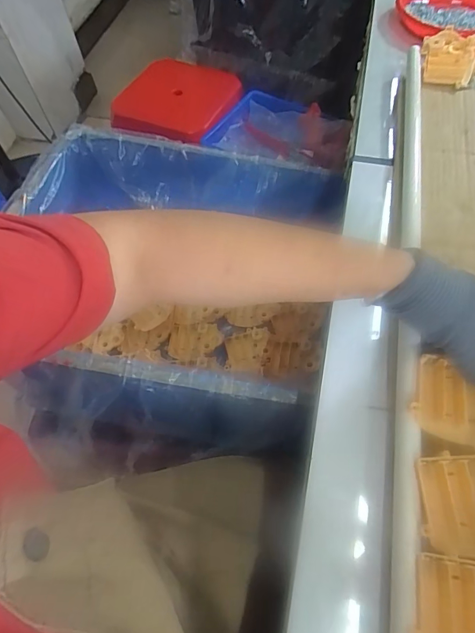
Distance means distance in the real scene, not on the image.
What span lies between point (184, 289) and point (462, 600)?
28.6cm

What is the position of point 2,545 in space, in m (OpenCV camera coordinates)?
(-0.099, 0.097, 0.167)

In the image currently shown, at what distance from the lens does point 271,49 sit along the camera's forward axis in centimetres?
113.6

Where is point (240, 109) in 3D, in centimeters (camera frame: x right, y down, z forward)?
(1.1, -51.5, 102.0)

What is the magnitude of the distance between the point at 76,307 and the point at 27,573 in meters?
0.13

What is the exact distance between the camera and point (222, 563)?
1.304ft

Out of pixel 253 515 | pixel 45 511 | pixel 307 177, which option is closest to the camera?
pixel 45 511

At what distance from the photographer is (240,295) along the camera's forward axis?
0.30 metres

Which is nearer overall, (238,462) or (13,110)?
(238,462)

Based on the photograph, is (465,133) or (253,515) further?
(465,133)

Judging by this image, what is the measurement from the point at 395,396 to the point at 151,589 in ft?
0.76

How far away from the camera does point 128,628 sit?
0.19m

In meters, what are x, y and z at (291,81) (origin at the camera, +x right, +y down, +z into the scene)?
(0.161, -0.677, 1.180)

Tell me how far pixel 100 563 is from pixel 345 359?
0.25 metres

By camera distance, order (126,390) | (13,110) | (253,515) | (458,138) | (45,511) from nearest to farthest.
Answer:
(45,511)
(253,515)
(126,390)
(458,138)
(13,110)

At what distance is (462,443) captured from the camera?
0.30m

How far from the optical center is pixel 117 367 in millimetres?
447

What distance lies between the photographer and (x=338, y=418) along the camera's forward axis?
0.35 metres

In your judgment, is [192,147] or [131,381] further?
[192,147]

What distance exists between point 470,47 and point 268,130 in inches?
19.95

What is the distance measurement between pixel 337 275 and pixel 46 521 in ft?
0.74

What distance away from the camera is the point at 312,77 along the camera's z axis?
1.10m

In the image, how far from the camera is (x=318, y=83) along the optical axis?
42.79 inches
